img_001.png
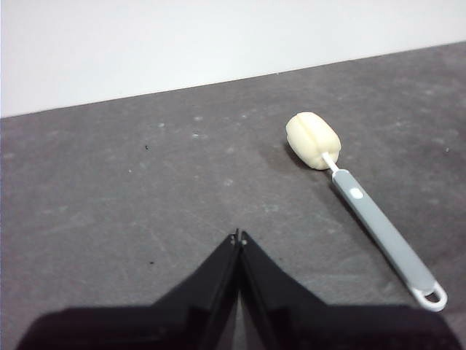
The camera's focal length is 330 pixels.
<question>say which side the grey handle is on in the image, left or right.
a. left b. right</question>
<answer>b</answer>
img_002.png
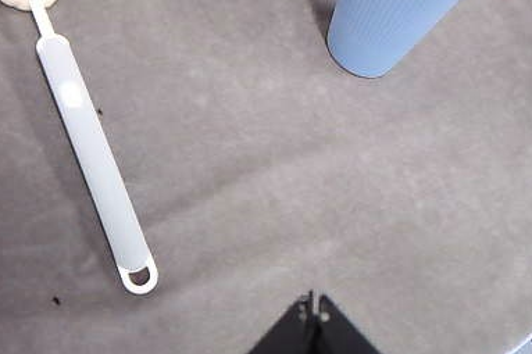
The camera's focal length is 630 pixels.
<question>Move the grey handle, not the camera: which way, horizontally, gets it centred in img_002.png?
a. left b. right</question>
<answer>b</answer>
